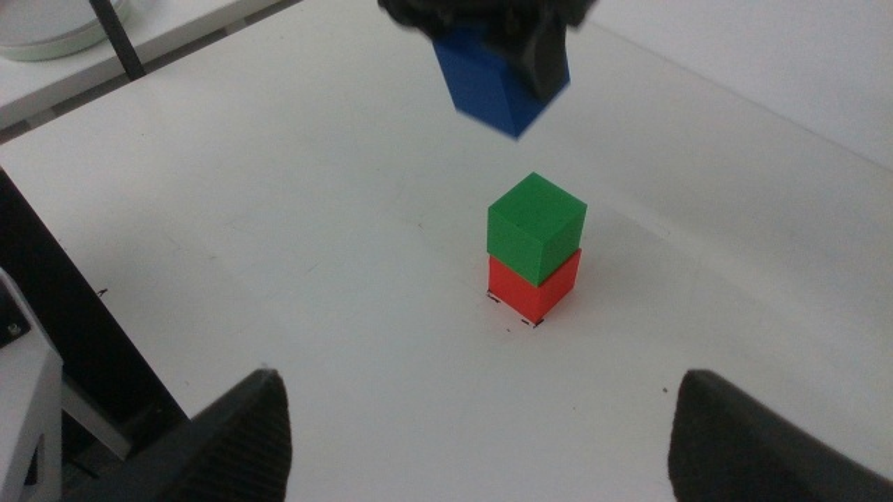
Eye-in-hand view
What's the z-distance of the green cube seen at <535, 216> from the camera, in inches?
approx. 17.0 inches
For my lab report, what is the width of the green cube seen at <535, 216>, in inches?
approx. 2.6 inches
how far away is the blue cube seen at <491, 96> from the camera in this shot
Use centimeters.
approx. 32.7 centimeters
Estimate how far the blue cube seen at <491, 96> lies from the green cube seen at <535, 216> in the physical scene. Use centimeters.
approx. 12.4 centimeters
